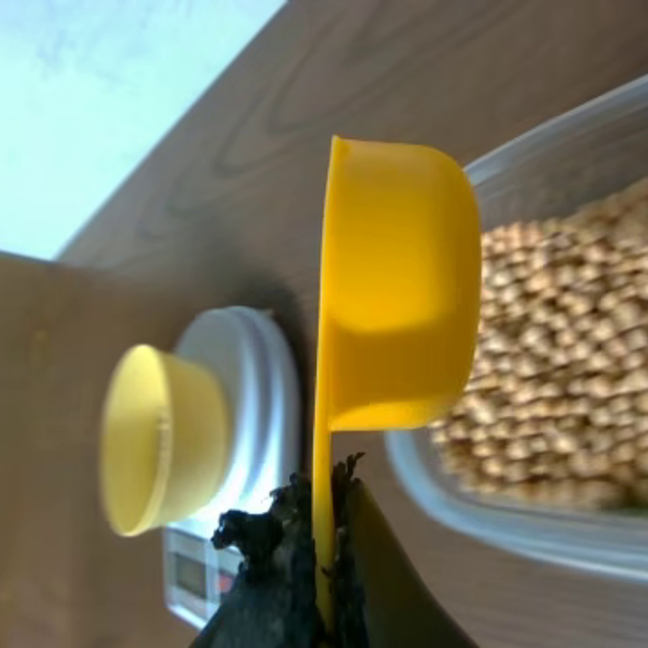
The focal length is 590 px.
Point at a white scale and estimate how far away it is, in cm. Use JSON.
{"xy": [232, 341], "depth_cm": 37.7}
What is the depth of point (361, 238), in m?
0.101
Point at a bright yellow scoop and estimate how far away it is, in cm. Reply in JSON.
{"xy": [402, 219], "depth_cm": 10.3}
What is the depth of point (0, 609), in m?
0.974
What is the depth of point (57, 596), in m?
0.741
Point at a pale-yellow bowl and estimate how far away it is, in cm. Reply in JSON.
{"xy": [189, 451], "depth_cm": 33.5}
